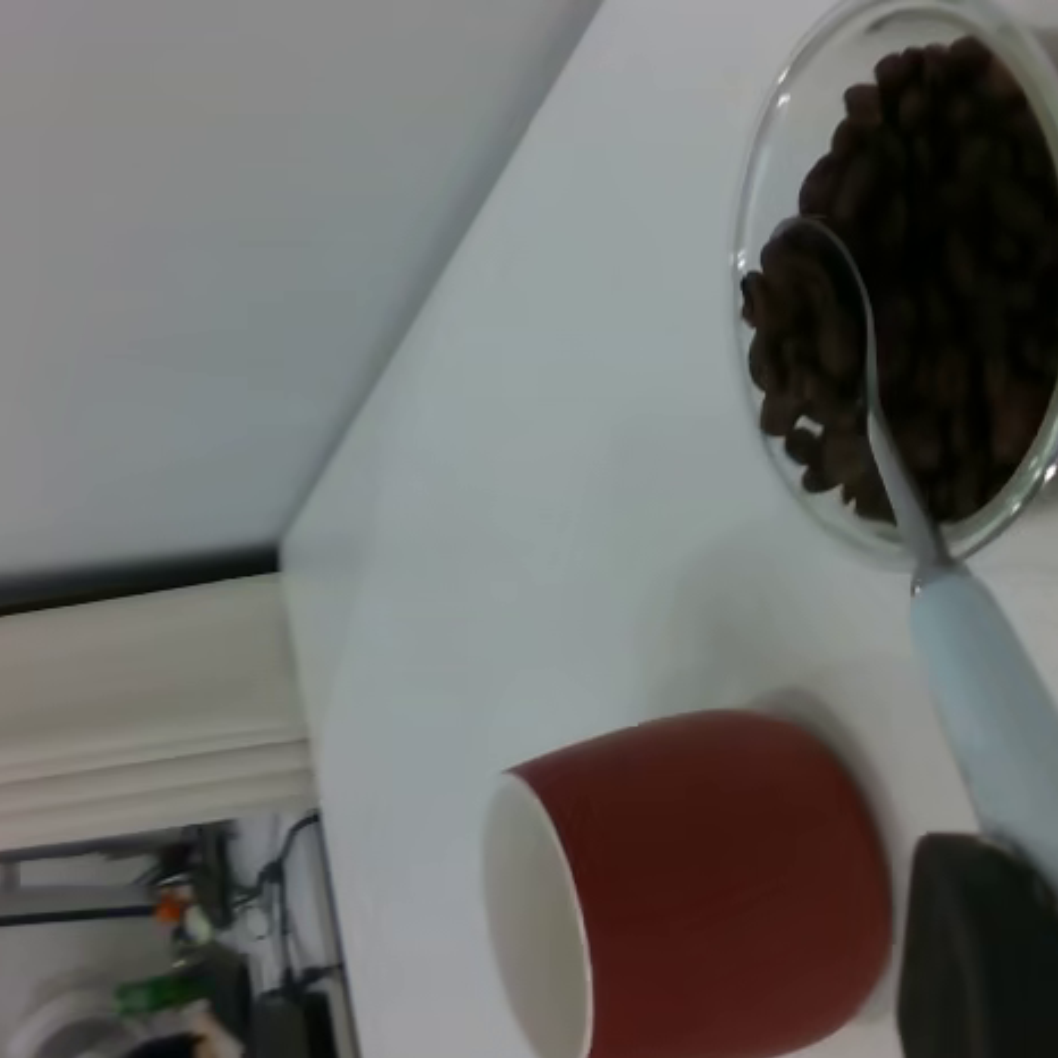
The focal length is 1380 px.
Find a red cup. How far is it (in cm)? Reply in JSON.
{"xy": [689, 895], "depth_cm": 32.6}
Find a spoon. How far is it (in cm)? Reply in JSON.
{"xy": [1040, 800], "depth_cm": 12.1}
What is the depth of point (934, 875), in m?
0.118
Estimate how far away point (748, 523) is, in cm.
39.7
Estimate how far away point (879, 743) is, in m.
0.351
